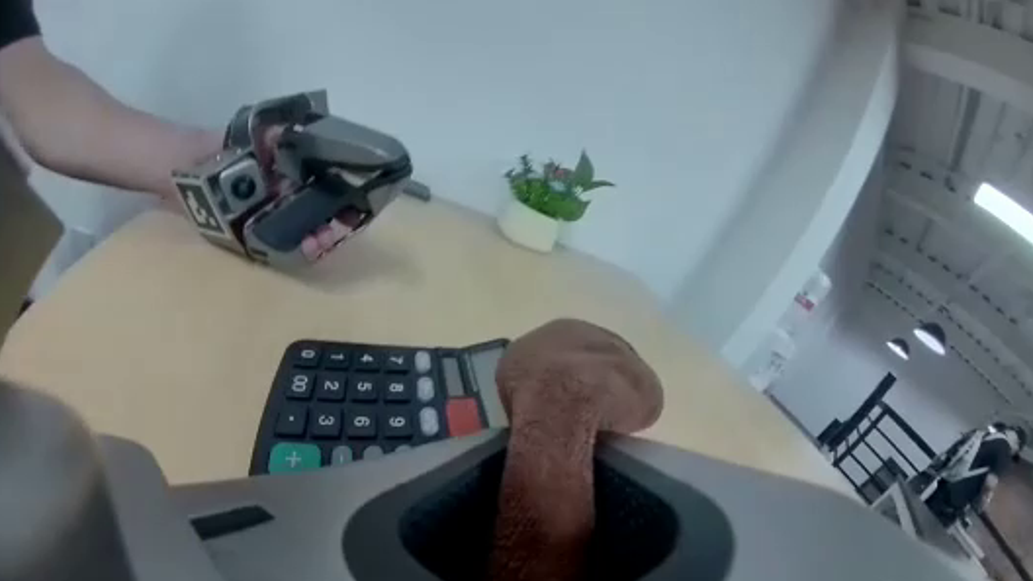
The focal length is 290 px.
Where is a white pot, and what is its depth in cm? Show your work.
Location: (523, 225)
Edges: (502, 215), (556, 241)
Size in pixels = √((556 − 502)² + (241 − 215)²) = 60 px
True size ≈ 12.5 cm
Distance = focal length × true size ÷ size in pixels = 290 × 12.5 ÷ 60 = 60.4 cm
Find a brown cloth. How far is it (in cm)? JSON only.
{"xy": [558, 392], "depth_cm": 9.6}
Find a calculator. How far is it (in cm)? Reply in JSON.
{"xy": [345, 403], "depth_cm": 12.7}
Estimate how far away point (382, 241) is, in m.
0.33
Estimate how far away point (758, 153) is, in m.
0.98
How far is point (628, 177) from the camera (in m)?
0.80
